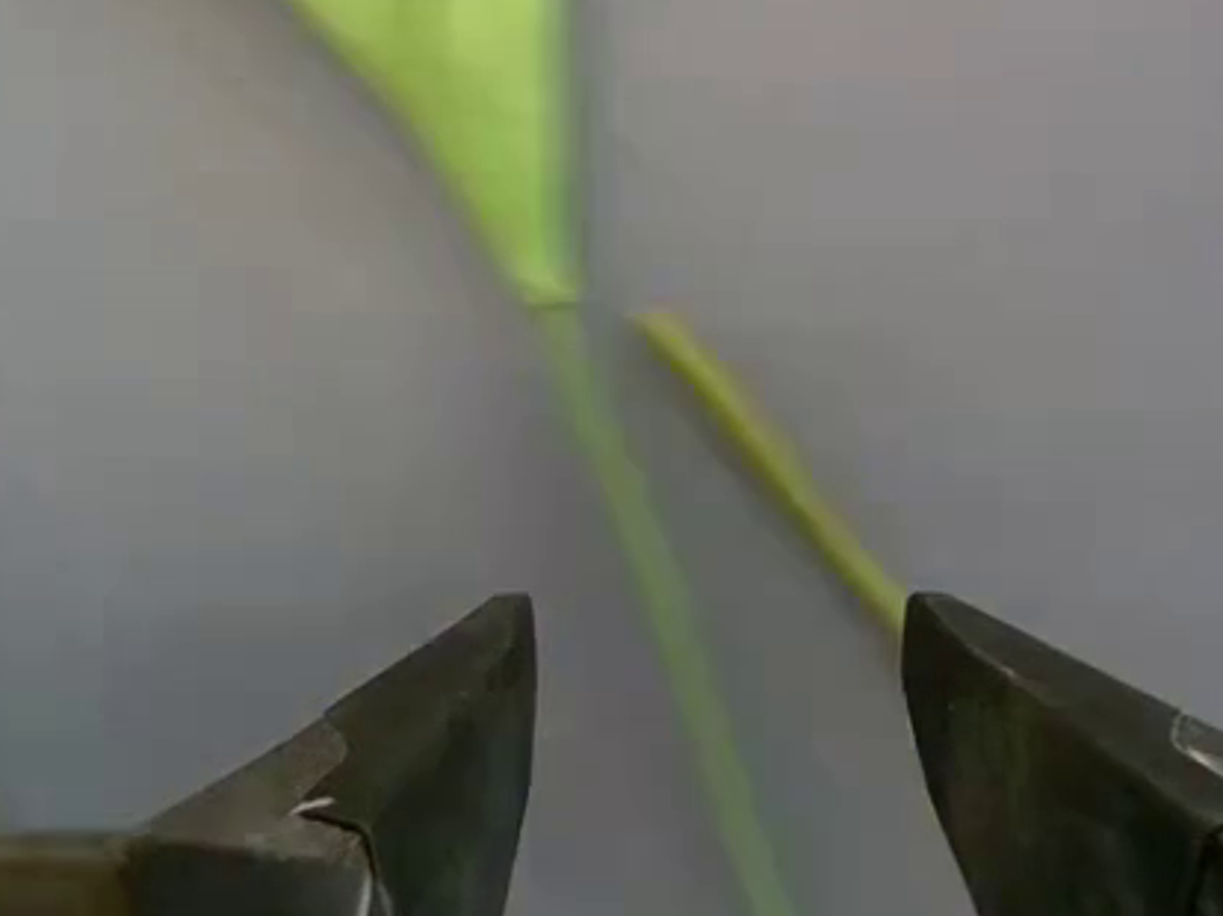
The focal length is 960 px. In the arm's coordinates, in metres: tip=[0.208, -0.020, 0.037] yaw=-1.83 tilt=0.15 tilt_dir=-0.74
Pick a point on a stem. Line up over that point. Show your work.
Stem: pixel (639, 574)
Where the gripper would land: (676, 534)
Offset right in the image ≈ -0.005 m
Offset up in the image ≈ -0.007 m
Image right, in the arm's axes = (cos(yaw), sin(yaw)) = (cos(-1.83), sin(-1.83)) = (-0.256, -0.967)
Image up, in the arm's axes = (-sin(yaw), cos(yaw)) = (0.967, -0.256)
Move = offset right · image right + offset up · image up = -0.005 · (-0.256, -0.967) + (-0.007) · (0.967, -0.256) = (-0.005, 0.007) m
New position = tip + move = (0.208, -0.020) + (-0.005, 0.007) = (0.203, -0.013) m
Length of the move = √((-0.005)² + 0.007²) = 0.009 m
Lined up already (within 0.02 m)? 0.009 < 0.02, so yes
